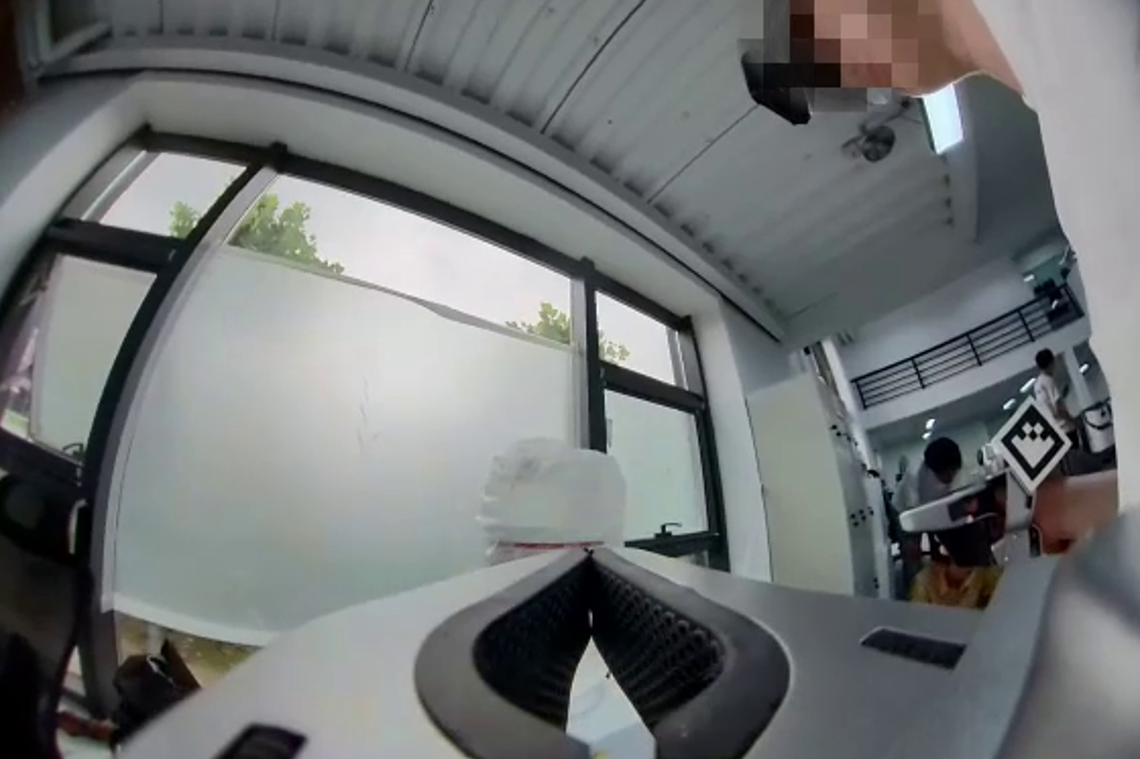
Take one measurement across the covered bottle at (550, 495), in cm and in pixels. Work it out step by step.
Real size ≈ 25.6 cm
Edges: (479, 506), (626, 484)
Apparent size = √((626 - 479)² + (506 - 484)²) = 149 px
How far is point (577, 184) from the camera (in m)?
1.328
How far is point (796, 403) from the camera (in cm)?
141.4
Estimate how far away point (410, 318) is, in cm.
104.3
